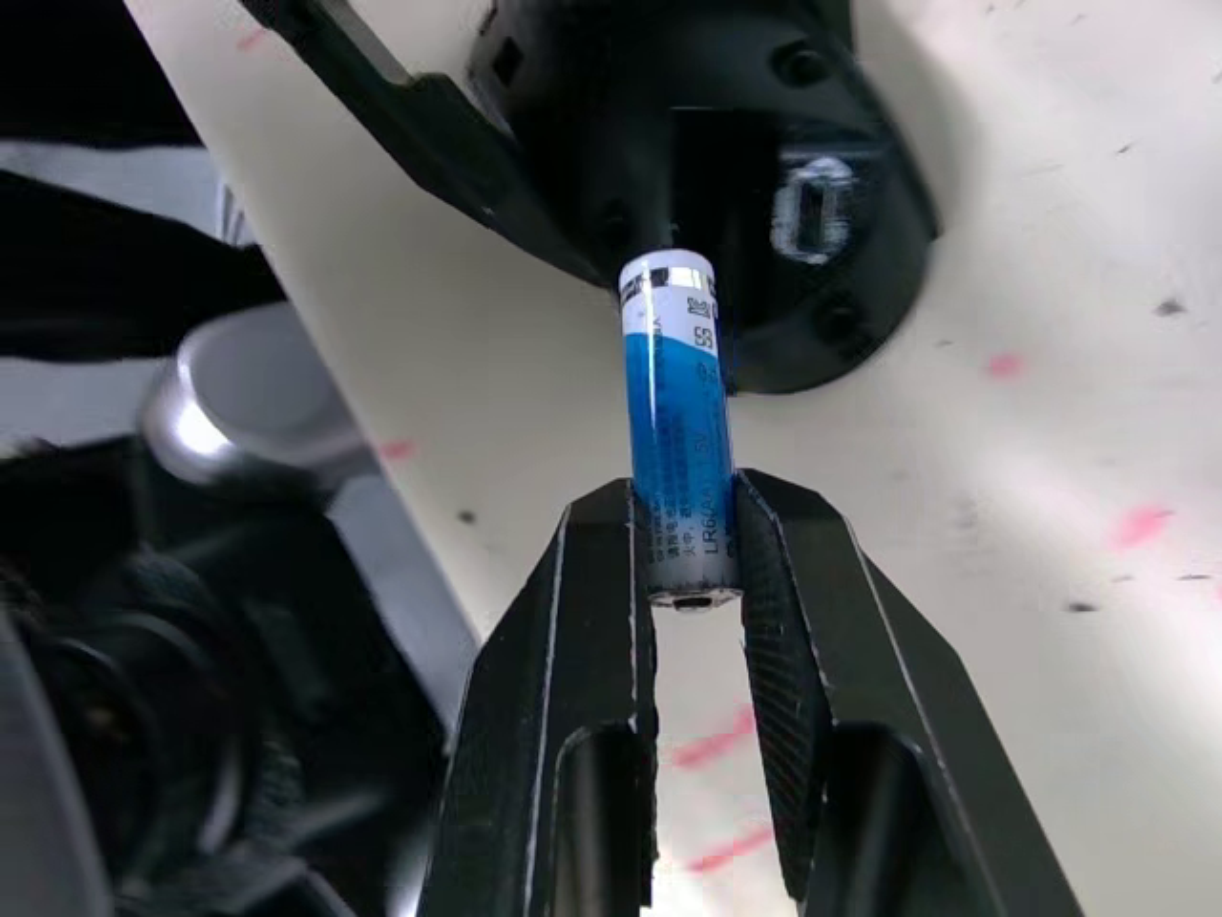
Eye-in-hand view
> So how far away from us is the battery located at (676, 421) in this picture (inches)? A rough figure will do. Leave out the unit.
4
